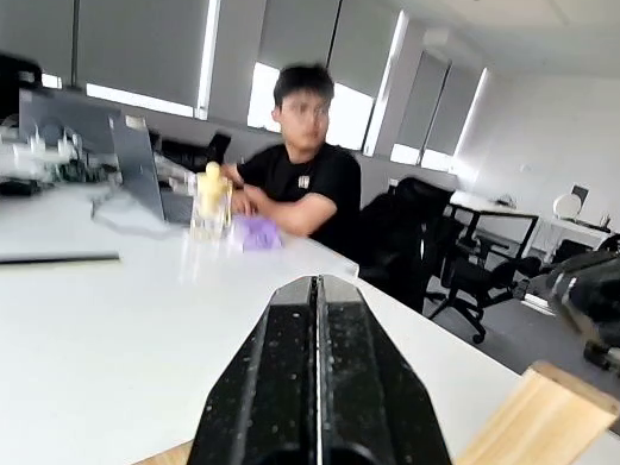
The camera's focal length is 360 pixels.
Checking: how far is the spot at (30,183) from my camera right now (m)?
0.900 meters or so.
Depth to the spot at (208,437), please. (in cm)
Roughly 5.3 centimeters from the viewpoint.
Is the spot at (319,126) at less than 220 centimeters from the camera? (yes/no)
yes
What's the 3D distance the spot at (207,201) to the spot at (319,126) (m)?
Best guess: 0.439 meters.
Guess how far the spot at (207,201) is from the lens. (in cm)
Depth: 85.4 centimeters.
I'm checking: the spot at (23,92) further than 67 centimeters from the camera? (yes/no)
yes
